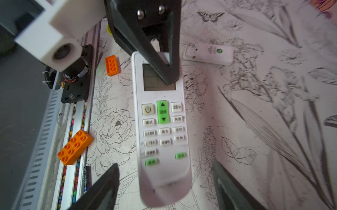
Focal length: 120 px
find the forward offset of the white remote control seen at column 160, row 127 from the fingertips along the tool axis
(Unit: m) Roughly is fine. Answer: about 0.03 m
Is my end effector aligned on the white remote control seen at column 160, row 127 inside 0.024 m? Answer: yes
